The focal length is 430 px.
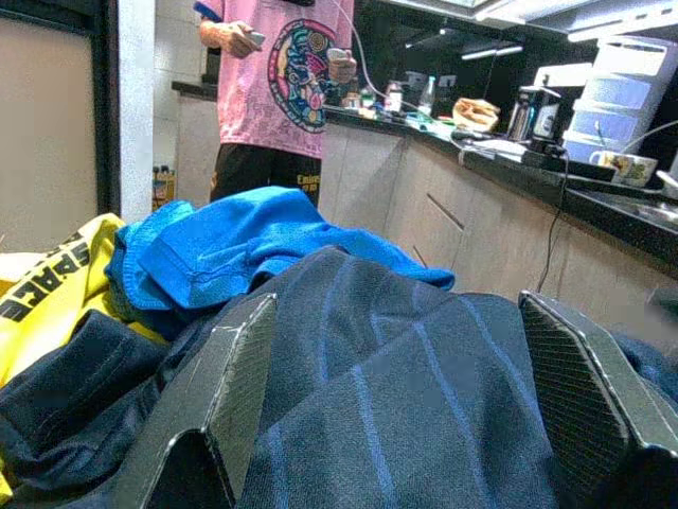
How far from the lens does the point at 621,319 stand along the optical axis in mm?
729

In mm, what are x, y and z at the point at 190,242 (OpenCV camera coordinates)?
(-91, -7, 257)

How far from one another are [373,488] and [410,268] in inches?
7.16

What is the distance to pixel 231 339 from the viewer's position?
8.4 cm

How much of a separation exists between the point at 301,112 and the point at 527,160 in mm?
661

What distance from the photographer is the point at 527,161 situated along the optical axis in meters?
1.02

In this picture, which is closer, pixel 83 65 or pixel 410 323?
pixel 410 323

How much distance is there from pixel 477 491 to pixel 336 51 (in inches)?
52.47

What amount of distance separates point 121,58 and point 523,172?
3.100 feet

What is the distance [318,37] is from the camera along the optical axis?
132.7cm

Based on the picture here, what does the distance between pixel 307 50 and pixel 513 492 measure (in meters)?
1.39

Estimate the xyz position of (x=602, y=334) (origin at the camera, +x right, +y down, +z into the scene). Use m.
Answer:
(0.051, 0.016, 0.085)

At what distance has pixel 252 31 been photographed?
3.816ft

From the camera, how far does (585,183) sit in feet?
3.01

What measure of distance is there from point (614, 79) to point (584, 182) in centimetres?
65.3

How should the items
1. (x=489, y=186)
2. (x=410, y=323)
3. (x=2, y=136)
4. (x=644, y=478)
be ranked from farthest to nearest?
(x=489, y=186)
(x=2, y=136)
(x=410, y=323)
(x=644, y=478)

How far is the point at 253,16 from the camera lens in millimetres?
1264

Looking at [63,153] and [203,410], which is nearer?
[203,410]

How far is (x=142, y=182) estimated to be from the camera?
3.636 ft

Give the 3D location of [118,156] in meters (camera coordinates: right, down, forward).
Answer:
(-0.517, -0.222, 0.984)

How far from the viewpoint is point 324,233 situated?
0.24 metres

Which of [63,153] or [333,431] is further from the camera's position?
[63,153]

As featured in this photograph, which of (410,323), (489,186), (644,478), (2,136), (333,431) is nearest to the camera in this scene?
(644,478)
